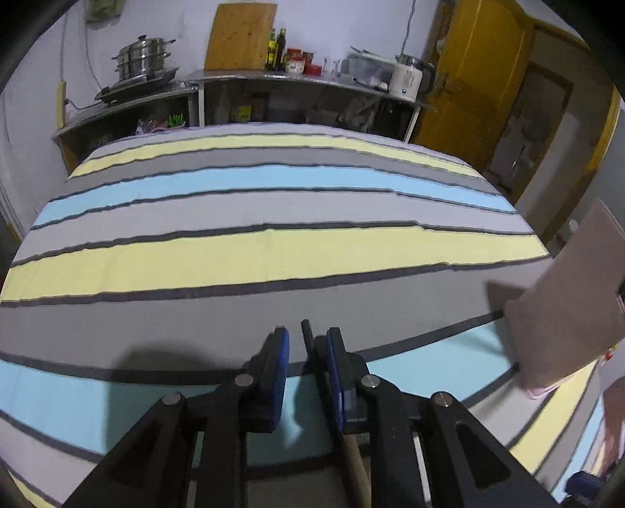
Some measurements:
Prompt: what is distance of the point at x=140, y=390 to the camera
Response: 9.1cm

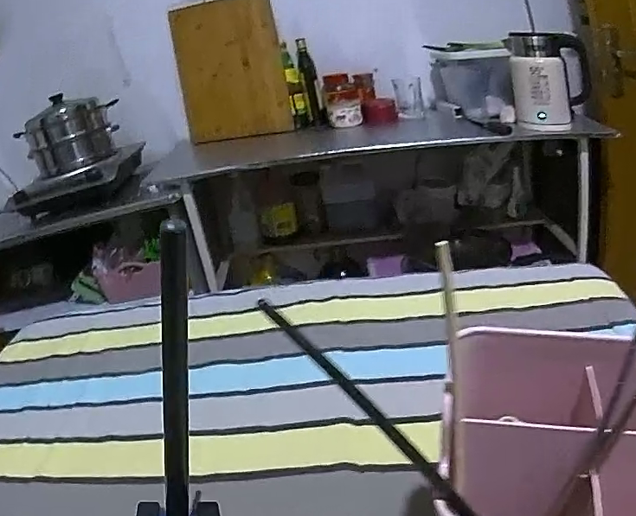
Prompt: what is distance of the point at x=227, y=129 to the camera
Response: 157.8cm

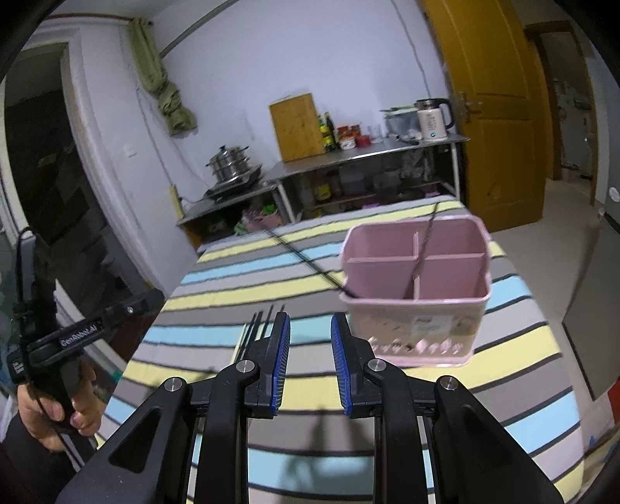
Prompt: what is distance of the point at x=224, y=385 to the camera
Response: 6.8cm

